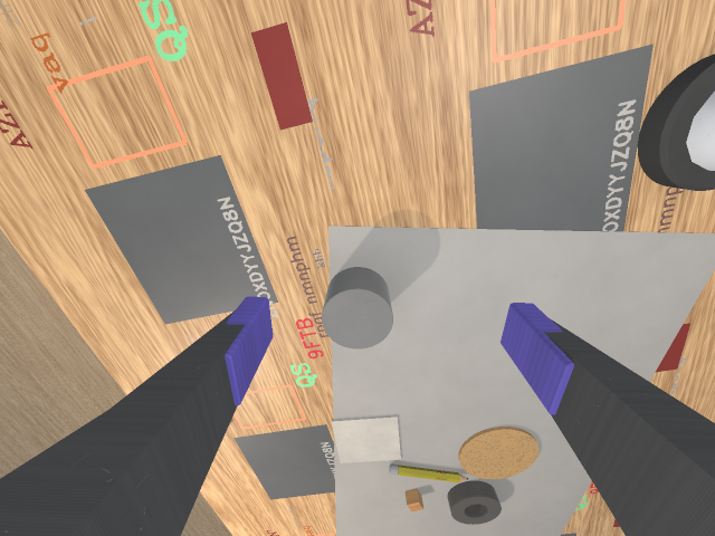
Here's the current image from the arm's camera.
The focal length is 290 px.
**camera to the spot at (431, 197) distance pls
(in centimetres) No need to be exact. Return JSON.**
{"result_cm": 23}

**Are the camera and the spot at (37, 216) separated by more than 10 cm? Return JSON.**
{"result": true}

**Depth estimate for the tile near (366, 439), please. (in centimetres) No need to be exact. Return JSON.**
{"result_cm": 35}

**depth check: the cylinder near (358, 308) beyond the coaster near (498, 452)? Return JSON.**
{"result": false}

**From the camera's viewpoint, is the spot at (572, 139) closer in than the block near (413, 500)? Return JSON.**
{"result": true}

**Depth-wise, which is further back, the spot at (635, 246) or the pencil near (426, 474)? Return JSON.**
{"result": "pencil near (426, 474)"}

